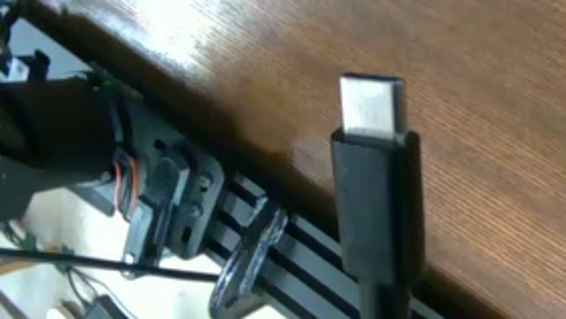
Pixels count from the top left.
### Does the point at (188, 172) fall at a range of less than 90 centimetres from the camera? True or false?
true

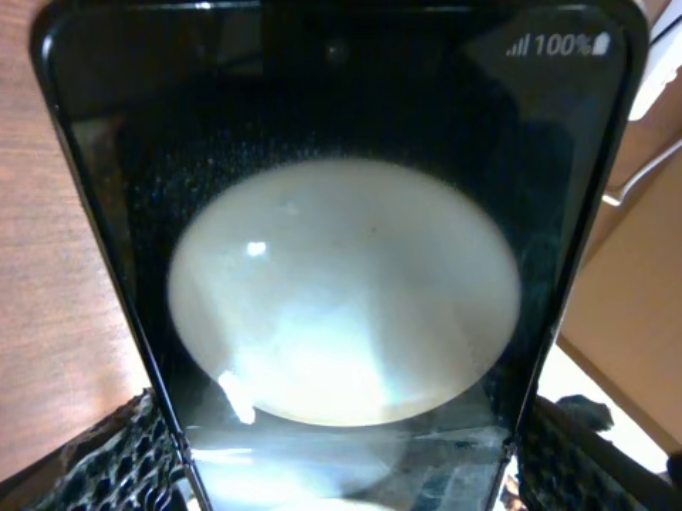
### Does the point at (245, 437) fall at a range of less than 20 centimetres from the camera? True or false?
true

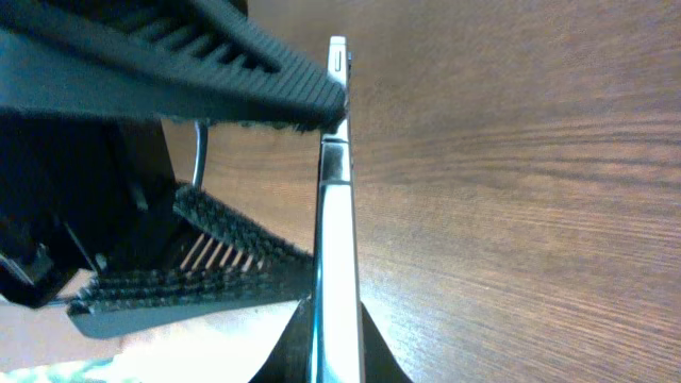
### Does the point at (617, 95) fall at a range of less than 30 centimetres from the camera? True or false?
true

